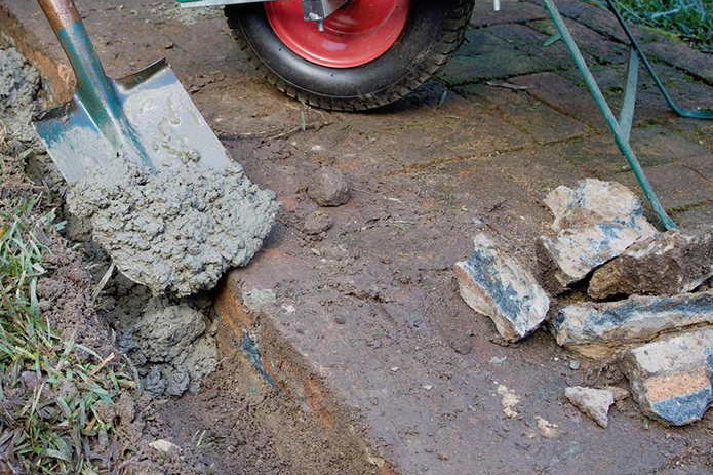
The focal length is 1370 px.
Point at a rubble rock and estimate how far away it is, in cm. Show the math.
Position in the image: (588, 230)
Endpoints: (539, 277), (630, 191)
Apparent size = sqrt((630 - 539)**2 + (277 - 191)**2) = 125 px
Physical size ~ 16.6 cm
Depth = focal length * physical size / apparent size = 1370 * 16.6 / 125 = 181.9 cm
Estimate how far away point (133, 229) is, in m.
1.86
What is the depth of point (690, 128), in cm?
211.3
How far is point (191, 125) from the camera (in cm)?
197.9
